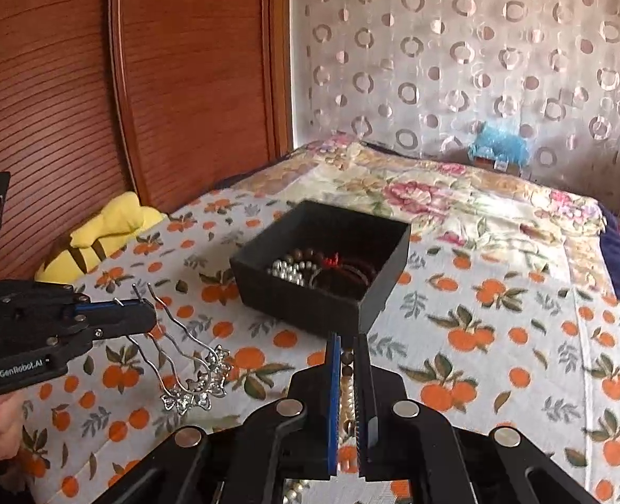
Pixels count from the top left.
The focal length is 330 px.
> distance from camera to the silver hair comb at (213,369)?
0.253 meters
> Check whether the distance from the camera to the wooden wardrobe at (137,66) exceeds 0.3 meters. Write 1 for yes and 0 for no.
1
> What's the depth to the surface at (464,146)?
1.840 meters
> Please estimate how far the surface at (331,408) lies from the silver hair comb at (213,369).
0.202 meters
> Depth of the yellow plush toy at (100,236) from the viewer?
0.631 meters
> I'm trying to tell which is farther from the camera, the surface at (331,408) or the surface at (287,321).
the surface at (287,321)
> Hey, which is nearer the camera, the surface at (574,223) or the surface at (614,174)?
the surface at (574,223)
